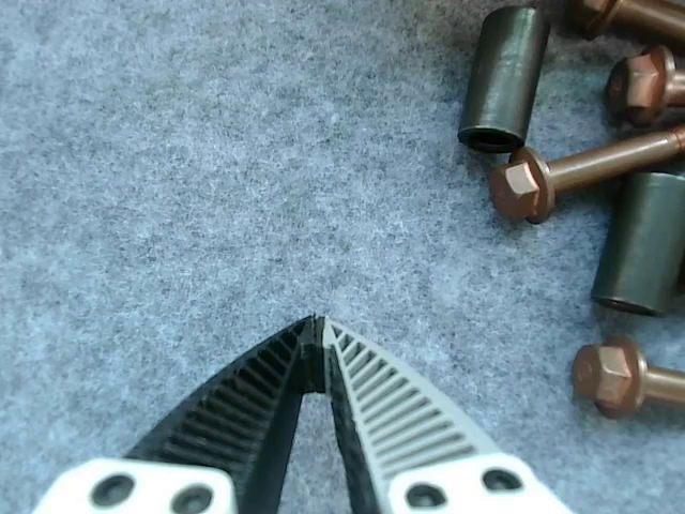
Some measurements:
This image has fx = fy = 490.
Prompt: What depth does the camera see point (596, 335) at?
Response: 123 mm.

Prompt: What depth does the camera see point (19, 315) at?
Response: 125 mm.

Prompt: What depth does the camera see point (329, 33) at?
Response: 130 mm.

